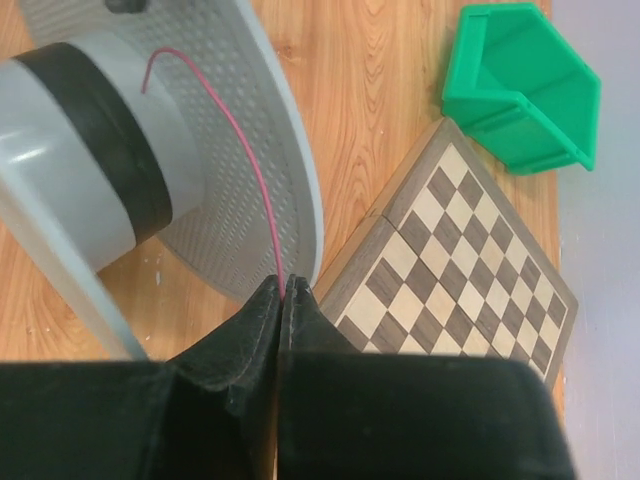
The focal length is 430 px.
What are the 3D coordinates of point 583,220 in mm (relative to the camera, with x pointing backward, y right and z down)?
(-545, 325, -24)

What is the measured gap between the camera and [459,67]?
42.5 cm

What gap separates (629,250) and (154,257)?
0.509 metres

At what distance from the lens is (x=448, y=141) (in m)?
0.418

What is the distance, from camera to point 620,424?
47.8cm

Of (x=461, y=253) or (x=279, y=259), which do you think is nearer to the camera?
(x=279, y=259)

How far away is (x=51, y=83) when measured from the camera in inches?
4.70

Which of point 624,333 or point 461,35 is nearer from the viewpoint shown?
point 461,35

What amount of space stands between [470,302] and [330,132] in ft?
0.669

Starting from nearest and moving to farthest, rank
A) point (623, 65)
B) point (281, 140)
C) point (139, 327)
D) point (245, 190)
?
point (281, 140) → point (245, 190) → point (139, 327) → point (623, 65)

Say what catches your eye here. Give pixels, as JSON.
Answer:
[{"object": "thin red cable", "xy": [223, 110]}]

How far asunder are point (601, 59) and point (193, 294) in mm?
585

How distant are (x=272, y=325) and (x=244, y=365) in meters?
0.025

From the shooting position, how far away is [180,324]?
278 millimetres

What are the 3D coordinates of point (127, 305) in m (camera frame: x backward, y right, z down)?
(-0.260, -0.120, 0.041)

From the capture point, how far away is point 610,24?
1.834ft

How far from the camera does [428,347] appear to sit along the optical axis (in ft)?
1.212

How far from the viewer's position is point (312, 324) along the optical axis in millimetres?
99
